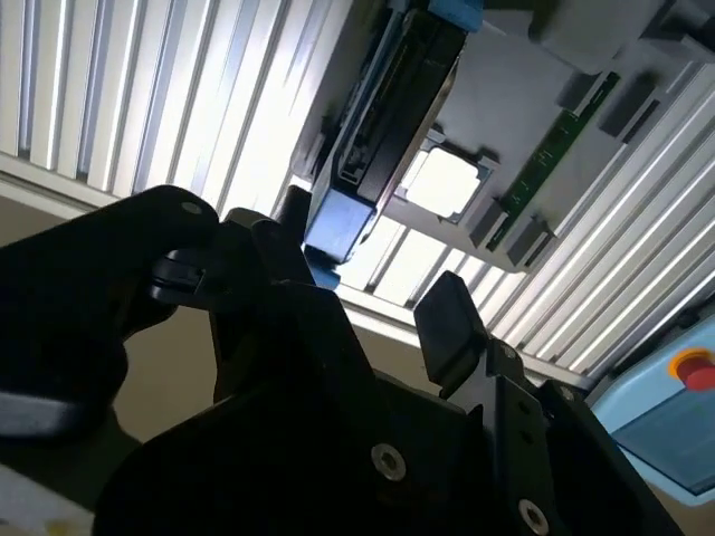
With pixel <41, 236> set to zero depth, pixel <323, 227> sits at 10 cm.
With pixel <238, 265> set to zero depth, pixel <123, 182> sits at 23 cm.
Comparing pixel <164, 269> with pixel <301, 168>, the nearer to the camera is pixel <164, 269>.
